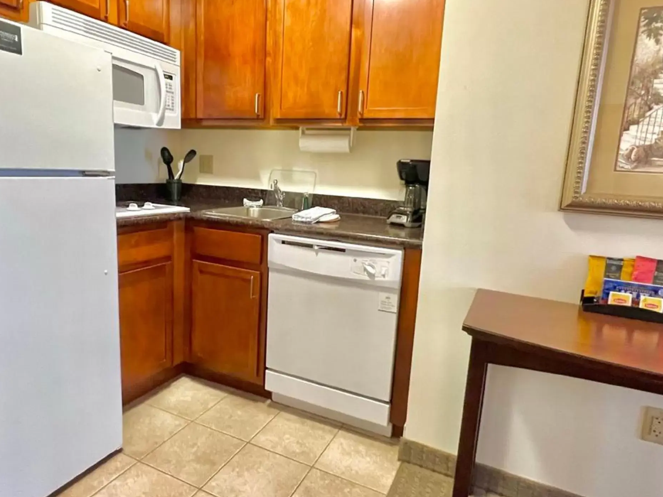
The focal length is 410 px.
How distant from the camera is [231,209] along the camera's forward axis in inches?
92.3

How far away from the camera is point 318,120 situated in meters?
2.10

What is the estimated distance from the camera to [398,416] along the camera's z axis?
1.83 m

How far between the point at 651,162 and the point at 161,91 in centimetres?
208

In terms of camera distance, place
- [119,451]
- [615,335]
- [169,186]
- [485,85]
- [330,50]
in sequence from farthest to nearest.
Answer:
[169,186] > [330,50] > [119,451] > [485,85] > [615,335]

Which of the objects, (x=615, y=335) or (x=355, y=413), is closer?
(x=615, y=335)

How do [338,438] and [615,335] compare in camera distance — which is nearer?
[615,335]

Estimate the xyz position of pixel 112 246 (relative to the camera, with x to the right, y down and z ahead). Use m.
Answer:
(-0.83, -0.01, 1.51)

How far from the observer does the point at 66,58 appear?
4.11 feet

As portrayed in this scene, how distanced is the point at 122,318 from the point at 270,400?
2.76 feet

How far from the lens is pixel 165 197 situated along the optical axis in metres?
2.66

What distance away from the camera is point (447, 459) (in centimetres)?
169

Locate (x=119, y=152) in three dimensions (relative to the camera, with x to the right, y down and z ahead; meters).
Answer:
(-1.26, -0.57, 2.36)

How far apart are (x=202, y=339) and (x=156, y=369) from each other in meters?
0.27

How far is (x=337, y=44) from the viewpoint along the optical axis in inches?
78.1

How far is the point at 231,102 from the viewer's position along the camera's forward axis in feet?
7.38

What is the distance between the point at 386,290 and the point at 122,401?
48.4 inches

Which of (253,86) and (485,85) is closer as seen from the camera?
(485,85)

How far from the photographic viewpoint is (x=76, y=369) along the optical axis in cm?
144

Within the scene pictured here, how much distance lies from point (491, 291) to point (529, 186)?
0.38 metres

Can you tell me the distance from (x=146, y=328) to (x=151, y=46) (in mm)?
1428

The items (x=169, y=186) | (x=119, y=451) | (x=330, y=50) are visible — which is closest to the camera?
(x=119, y=451)

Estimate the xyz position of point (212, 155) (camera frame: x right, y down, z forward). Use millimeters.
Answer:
(-805, -623, 2688)
